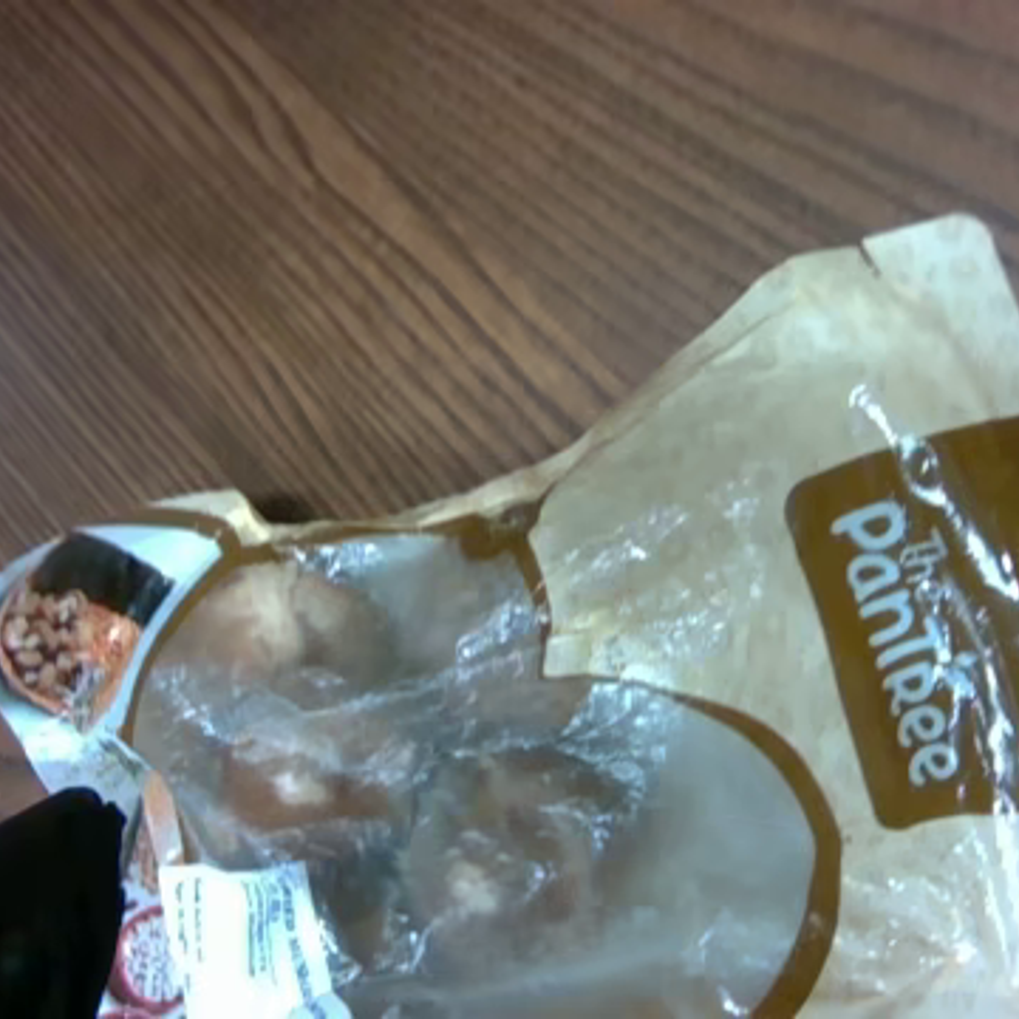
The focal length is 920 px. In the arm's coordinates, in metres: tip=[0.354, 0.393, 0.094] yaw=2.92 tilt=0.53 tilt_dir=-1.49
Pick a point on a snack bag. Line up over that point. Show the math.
Snack bag: pixel (618, 737)
Spot straight below the gripper: (676, 729)
Error right in the image ~ -0.011 m
Error up in the image ~ -0.001 m
Image right, in the arm's axes = (cos(yaw), sin(yaw)) = (cos(2.92), sin(2.92)) = (-0.976, 0.220)
Image up, in the arm's axes = (-sin(yaw), cos(yaw)) = (-0.220, -0.976)
Move = error right * image right + error up * image up = -0.011 * (-0.976, 0.220) + (-0.001) * (-0.220, -0.976) = (0.011, -0.001) m
New position = tip + move = (0.354, 0.393) + (0.011, -0.001) = (0.365, 0.392) m
Length of the move = sqrt(0.011**2 + (-0.001)**2) = 0.011 m
Lined up already (within 0.02 m)? 0.011 < 0.02, so yes
